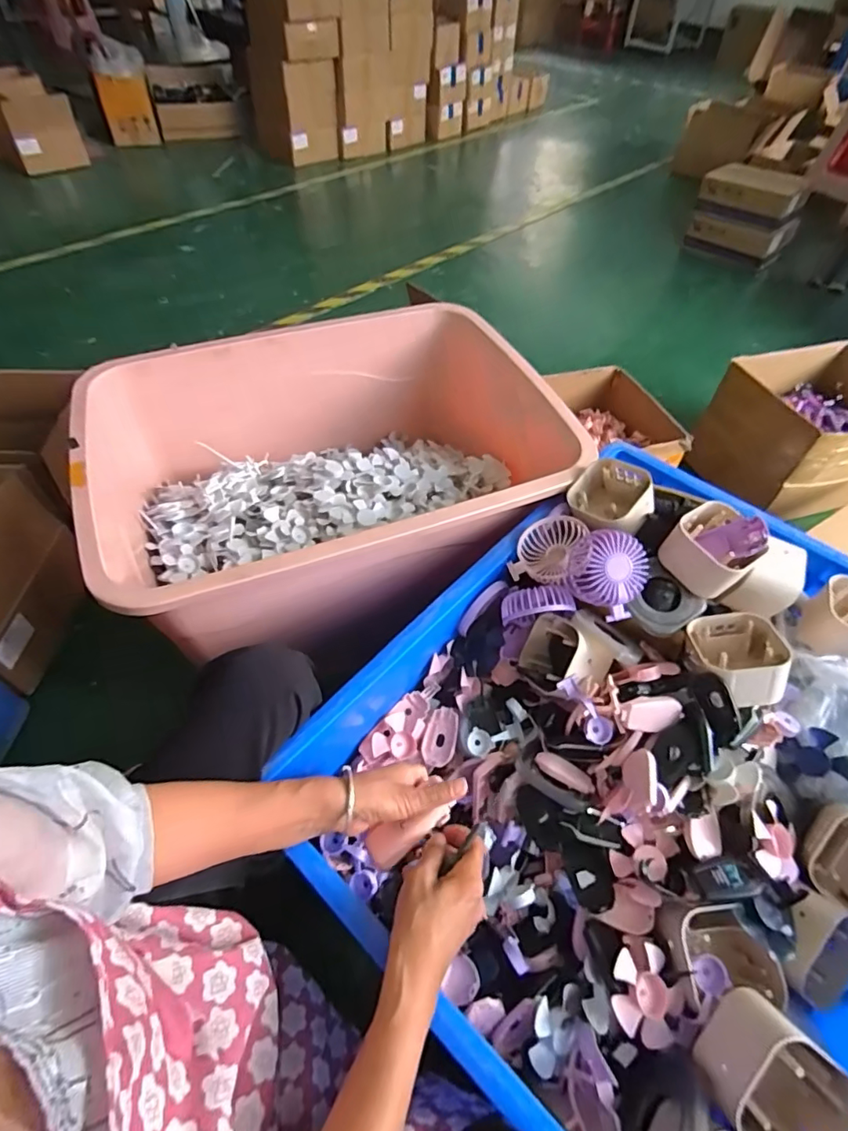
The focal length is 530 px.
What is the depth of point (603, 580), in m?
0.586
